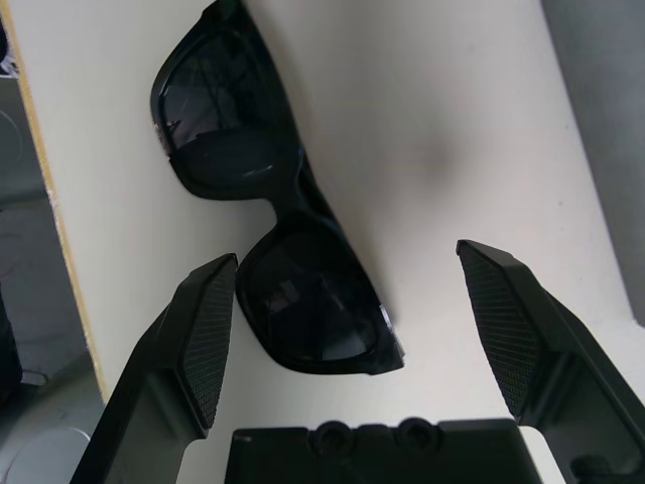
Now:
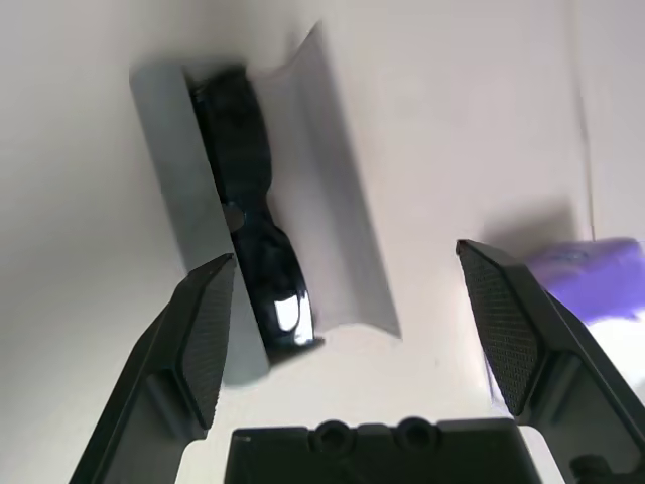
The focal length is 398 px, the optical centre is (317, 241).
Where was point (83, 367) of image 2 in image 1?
hidden
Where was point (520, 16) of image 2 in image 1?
out of view
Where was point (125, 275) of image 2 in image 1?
[523, 229]
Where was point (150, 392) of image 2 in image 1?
on the gripper
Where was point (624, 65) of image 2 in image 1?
out of view
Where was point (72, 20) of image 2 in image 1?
out of view
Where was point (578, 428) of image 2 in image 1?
on the gripper
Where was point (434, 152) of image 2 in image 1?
out of view
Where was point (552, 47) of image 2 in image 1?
out of view
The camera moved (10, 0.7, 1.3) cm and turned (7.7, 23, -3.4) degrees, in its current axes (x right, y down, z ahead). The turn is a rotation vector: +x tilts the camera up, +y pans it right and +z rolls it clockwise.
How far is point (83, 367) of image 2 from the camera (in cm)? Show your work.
In image 1: hidden, so can't triangulate
Depth ≈ 16.8 cm
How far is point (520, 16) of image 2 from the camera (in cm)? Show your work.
In image 1: out of view, so can't triangulate
Depth ≈ 29.2 cm
